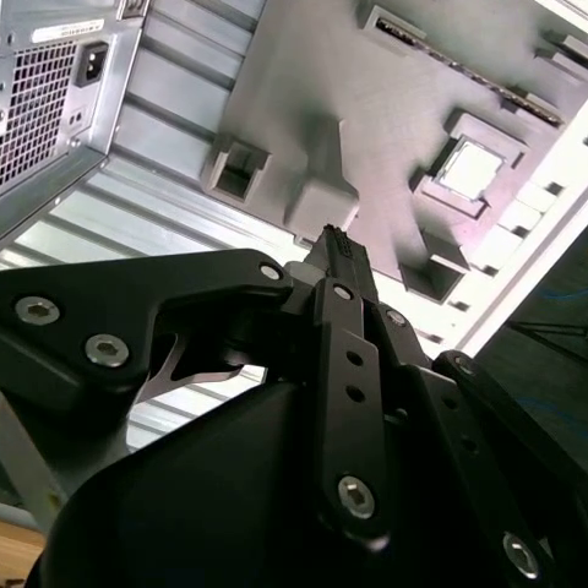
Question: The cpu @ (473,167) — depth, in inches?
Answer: 13.3 in

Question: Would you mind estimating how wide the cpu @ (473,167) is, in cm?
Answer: 3.5 cm

